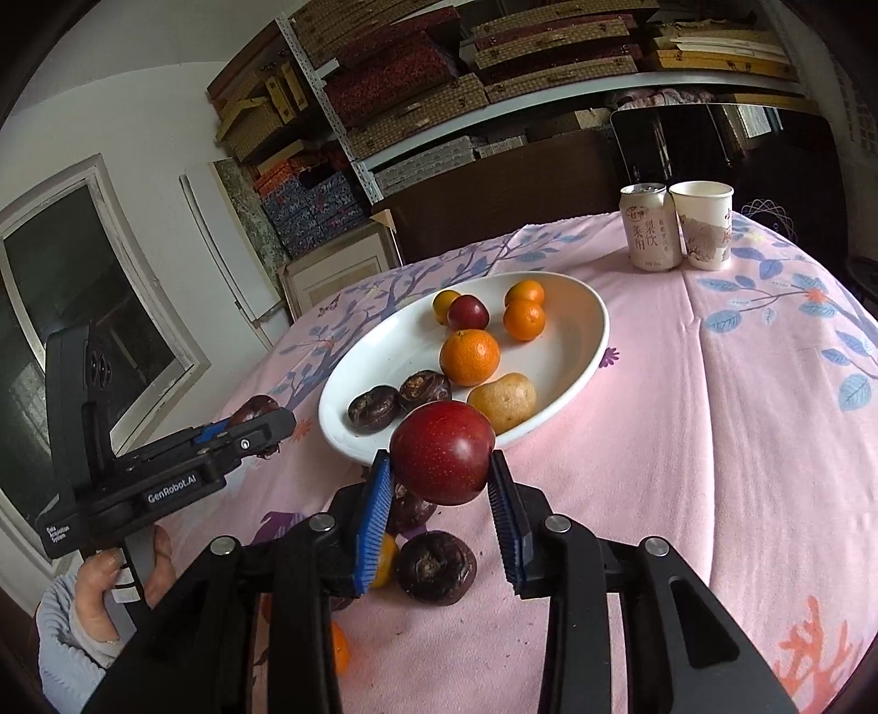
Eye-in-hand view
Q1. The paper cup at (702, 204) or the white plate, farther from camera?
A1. the white plate

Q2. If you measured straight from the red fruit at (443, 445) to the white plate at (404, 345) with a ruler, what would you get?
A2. 0.265 m

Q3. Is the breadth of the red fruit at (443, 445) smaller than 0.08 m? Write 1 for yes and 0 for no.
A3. 1

